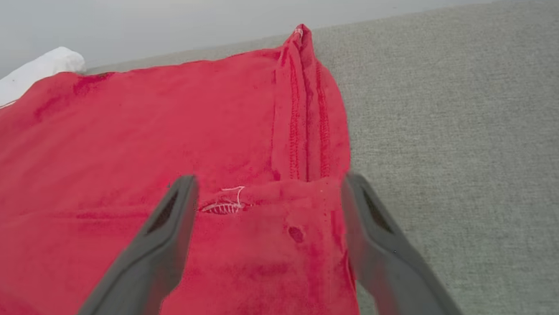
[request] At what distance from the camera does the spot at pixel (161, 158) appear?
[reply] 23.5 cm
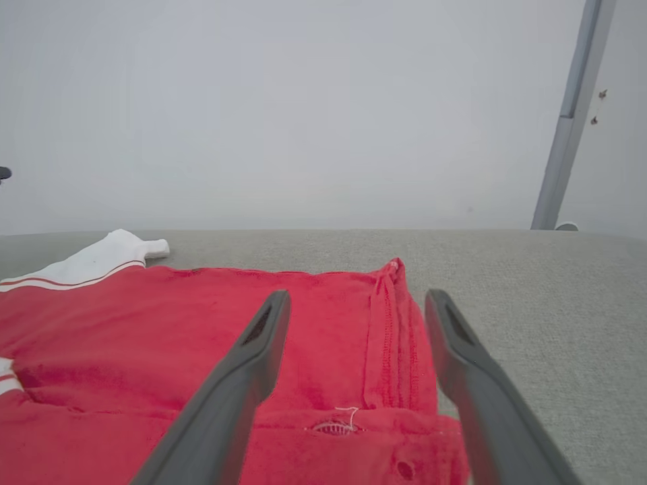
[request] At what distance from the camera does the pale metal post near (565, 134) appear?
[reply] 48.5 cm
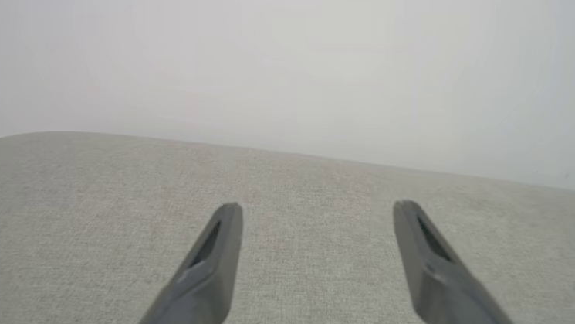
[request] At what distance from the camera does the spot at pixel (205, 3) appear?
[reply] 55.8 cm
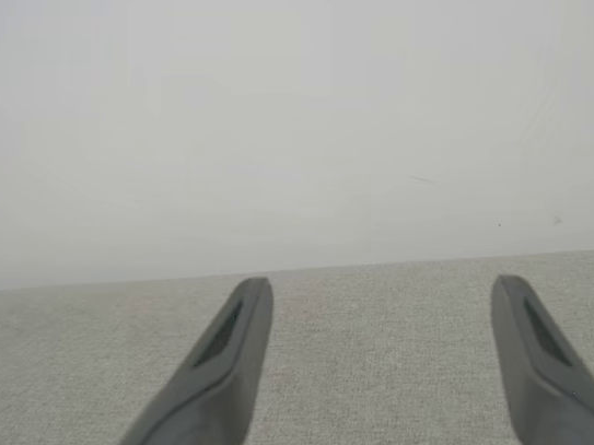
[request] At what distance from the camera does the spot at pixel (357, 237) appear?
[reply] 64.7 cm
